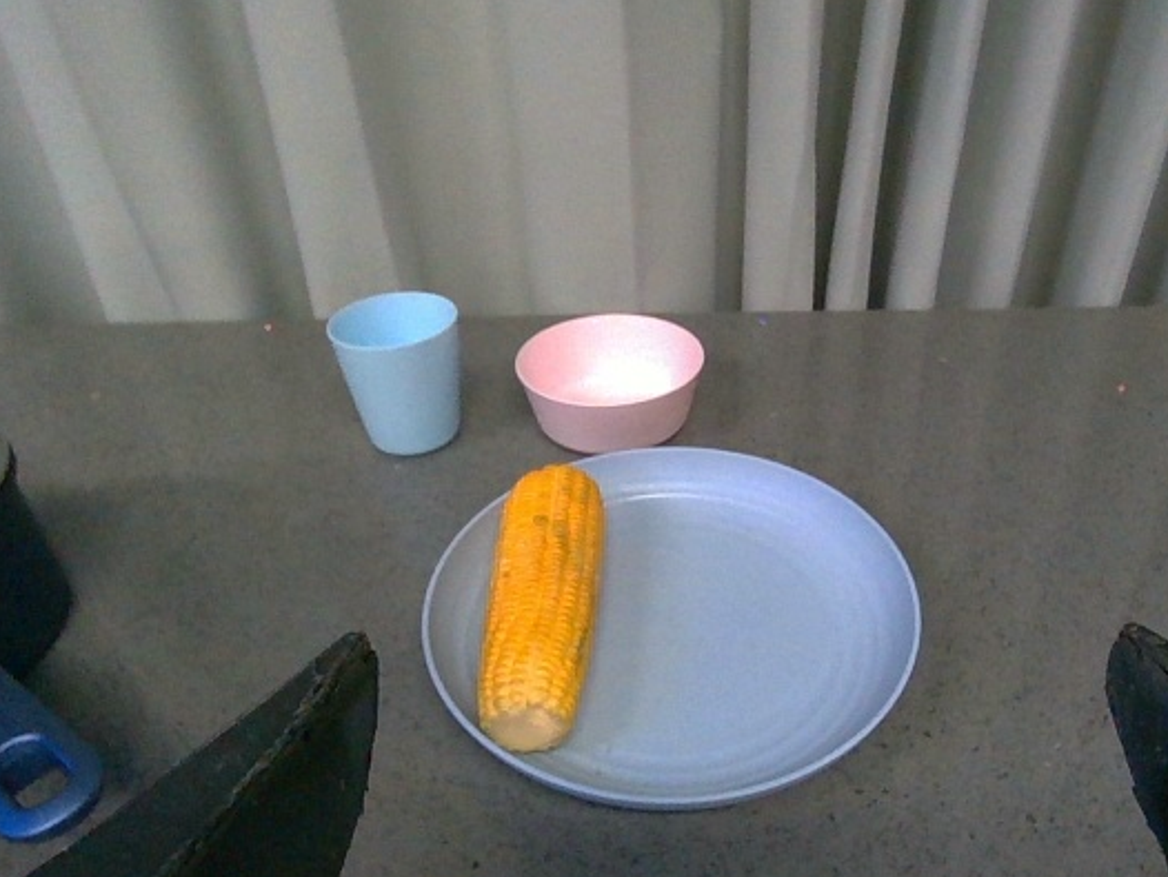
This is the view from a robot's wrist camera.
The true width of the corn seen at <545, 602> is 5 cm.
The depth of the plate seen at <778, 622> is 42 cm.
